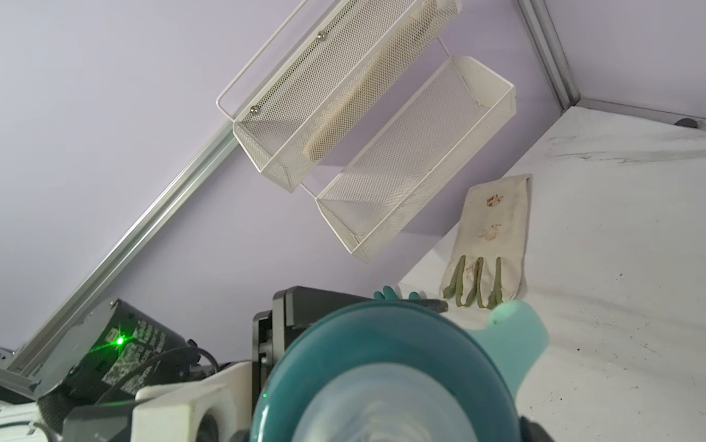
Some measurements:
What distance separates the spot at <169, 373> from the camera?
8.1 in
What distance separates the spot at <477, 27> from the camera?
24.2 in
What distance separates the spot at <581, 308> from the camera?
16.9 in
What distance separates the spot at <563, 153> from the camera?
23.8 in
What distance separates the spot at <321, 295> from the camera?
7.5 in
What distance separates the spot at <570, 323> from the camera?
16.9 in
